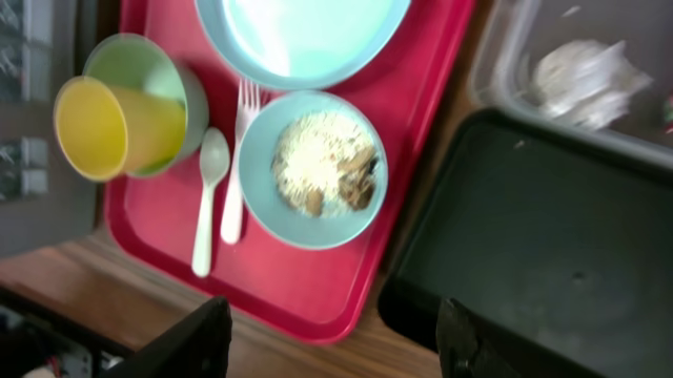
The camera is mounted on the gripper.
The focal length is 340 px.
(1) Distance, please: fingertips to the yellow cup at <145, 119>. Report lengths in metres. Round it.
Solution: 0.24
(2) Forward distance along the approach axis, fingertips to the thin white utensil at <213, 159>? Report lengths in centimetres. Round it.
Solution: 23
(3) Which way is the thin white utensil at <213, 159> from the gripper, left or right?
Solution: left
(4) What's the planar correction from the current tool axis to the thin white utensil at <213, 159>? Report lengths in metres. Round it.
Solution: left 0.11, then down 0.04
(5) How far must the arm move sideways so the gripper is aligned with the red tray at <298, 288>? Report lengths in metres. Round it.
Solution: left 0.04
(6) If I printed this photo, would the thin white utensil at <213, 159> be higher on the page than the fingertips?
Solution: yes
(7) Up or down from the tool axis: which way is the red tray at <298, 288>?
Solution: down
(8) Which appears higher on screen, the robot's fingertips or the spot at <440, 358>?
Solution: the robot's fingertips
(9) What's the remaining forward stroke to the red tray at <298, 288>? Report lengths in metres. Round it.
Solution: 0.19
